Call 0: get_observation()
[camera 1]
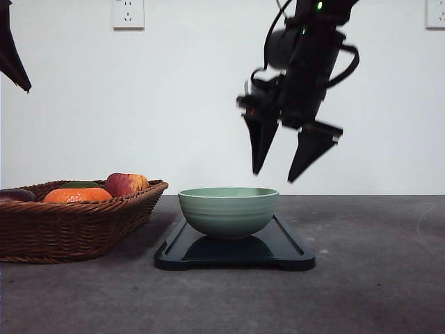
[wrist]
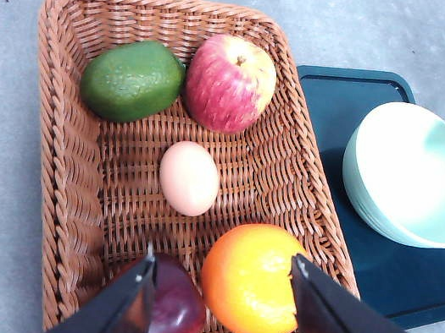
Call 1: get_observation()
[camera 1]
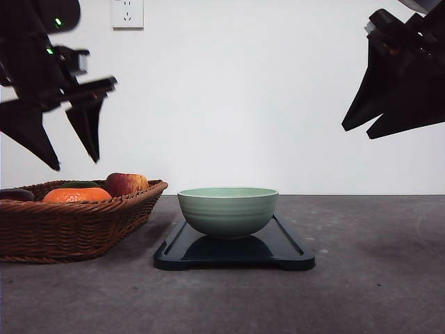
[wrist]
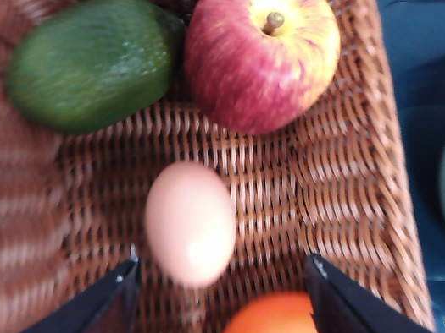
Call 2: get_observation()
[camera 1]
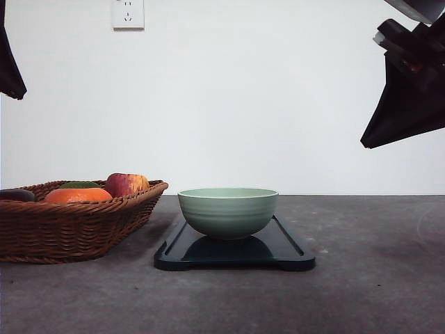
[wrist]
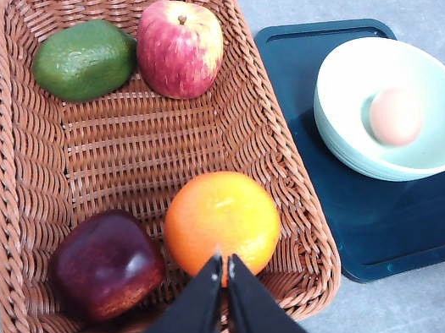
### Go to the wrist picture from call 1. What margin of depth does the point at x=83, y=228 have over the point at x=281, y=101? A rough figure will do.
4 cm

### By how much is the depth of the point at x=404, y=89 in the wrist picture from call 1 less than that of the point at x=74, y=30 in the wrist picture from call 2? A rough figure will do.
4 cm

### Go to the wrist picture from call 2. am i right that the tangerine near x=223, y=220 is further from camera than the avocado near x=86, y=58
no

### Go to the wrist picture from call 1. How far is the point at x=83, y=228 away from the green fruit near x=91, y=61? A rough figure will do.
9 cm

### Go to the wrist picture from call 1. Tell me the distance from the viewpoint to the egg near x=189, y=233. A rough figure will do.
18 cm

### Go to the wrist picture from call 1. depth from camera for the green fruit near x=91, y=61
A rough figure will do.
16 cm

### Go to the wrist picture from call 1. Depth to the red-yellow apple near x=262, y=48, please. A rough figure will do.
16 cm

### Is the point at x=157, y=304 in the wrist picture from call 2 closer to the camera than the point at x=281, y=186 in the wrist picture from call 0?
yes

